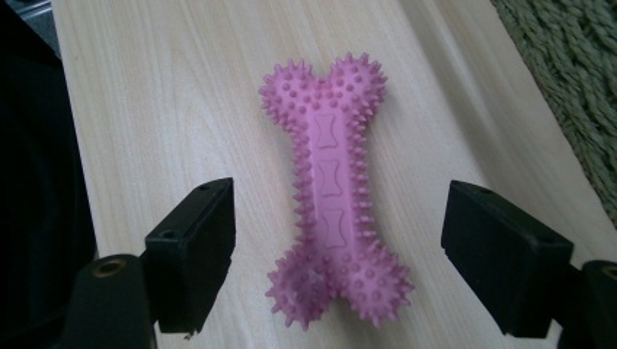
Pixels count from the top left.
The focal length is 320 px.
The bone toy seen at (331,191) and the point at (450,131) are 7.3cm apart.
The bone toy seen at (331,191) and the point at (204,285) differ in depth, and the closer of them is the point at (204,285).
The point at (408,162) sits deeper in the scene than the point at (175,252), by 9.1cm.
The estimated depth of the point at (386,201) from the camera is 15.4cm.
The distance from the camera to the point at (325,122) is 13.7cm.
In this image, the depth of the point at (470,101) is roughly 15.9cm.
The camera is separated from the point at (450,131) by 15.7cm.
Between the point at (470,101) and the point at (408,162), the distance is 4.5cm.
